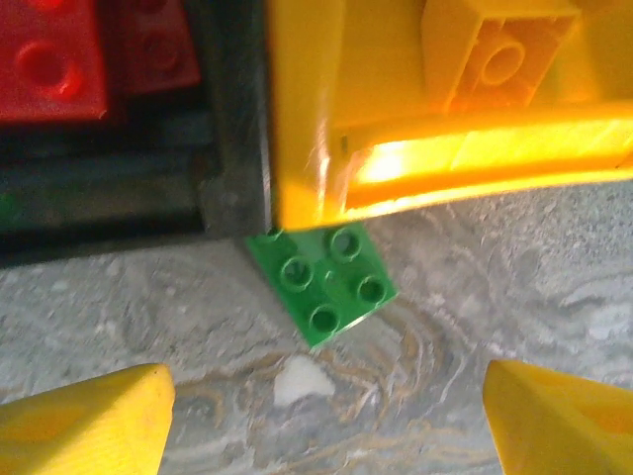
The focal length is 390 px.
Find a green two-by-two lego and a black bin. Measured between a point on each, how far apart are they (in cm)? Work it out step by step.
Green two-by-two lego: pixel (321, 283), depth ≈ 11.3 cm
Black bin: pixel (226, 108), depth ≈ 6.7 cm
Difference in the image plane ≈ 3.9 cm
Depth difference = 11.3 − 6.7 = 4.6 cm
Straight-line distance = √(difference in the image plane² + depth difference²) = √(3.9² + 4.6²) = 6.0 cm
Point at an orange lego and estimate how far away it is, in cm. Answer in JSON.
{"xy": [499, 49], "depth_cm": 11.0}
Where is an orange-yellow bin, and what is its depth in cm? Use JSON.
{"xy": [297, 120], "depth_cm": 6.9}
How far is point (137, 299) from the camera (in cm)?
12.1
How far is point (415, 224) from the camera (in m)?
0.139
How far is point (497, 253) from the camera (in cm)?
14.8
